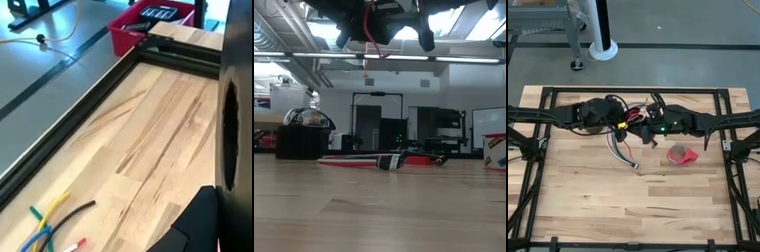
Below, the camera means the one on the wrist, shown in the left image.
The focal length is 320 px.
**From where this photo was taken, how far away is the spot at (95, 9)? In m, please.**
Maybe 2.898m.

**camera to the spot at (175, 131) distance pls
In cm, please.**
The spot at (175, 131) sits about 48.8cm away.

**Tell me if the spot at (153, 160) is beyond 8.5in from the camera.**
yes

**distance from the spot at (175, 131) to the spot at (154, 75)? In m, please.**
I'd say 0.157m.

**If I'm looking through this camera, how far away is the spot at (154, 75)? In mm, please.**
The spot at (154, 75) sits about 605mm away.

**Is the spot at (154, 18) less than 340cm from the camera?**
yes

